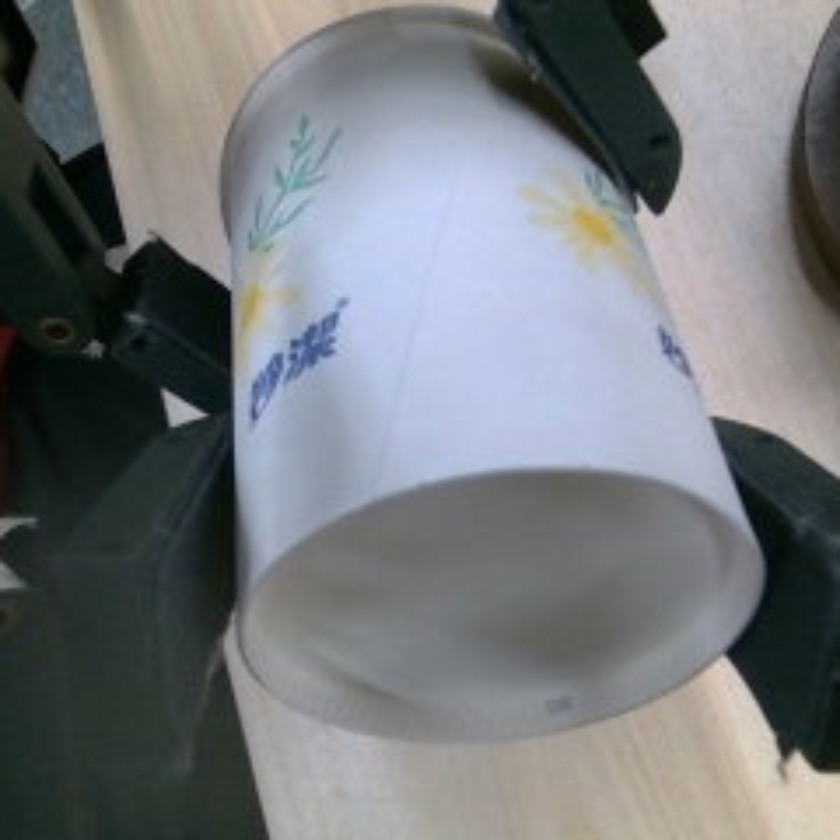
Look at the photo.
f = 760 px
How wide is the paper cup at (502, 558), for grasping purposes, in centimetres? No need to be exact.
4
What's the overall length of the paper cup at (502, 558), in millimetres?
87
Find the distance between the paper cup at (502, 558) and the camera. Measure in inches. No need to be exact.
3
